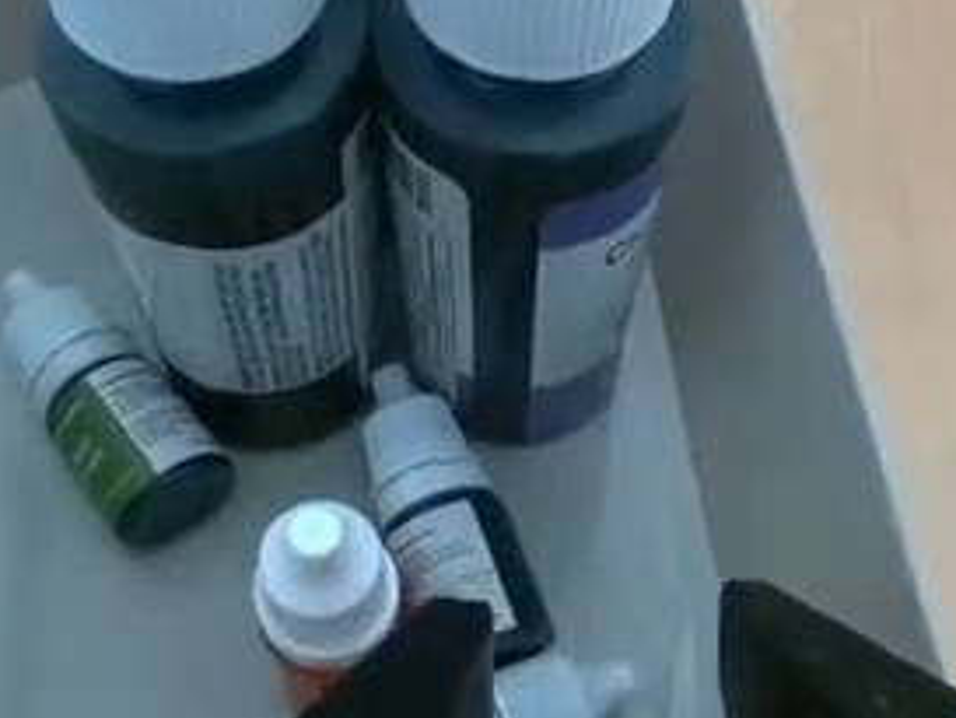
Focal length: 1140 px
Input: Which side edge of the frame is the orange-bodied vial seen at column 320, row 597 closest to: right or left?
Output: Left
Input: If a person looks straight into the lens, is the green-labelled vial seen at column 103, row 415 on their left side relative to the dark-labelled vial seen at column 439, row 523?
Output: No
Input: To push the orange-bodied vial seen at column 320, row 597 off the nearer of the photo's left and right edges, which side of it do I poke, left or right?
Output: Right
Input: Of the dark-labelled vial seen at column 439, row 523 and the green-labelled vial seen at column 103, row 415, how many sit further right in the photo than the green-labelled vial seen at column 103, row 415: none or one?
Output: One
